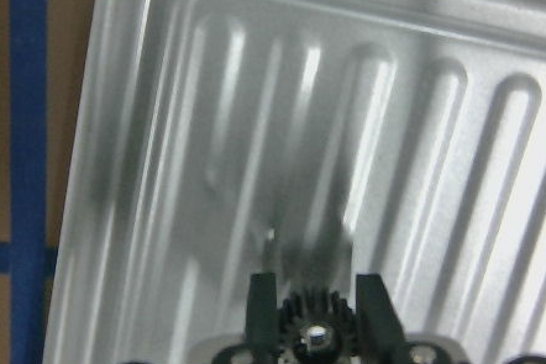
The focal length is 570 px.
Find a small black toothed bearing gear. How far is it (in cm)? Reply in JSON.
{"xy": [315, 318], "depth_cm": 13.8}
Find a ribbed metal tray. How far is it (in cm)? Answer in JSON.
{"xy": [324, 100], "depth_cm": 15.4}
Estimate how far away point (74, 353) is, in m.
0.17
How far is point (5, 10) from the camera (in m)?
0.15
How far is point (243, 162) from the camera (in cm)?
15.7
